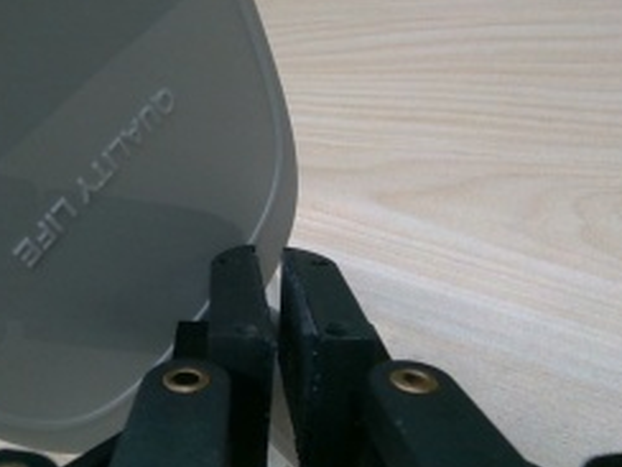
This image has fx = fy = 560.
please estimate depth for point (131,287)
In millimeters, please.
94 millimeters
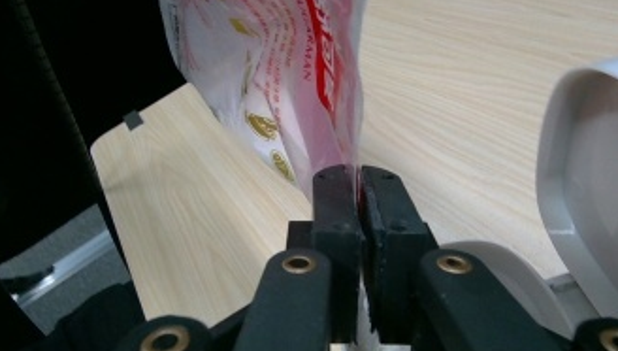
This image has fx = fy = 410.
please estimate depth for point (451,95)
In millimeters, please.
382 millimeters
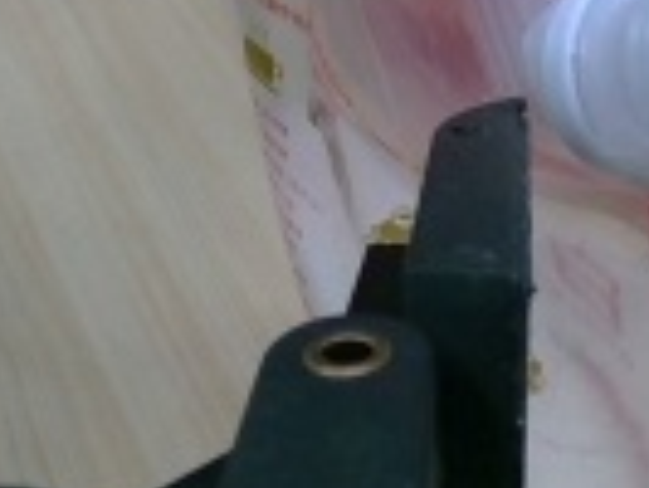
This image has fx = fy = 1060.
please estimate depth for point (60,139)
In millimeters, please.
378 millimeters
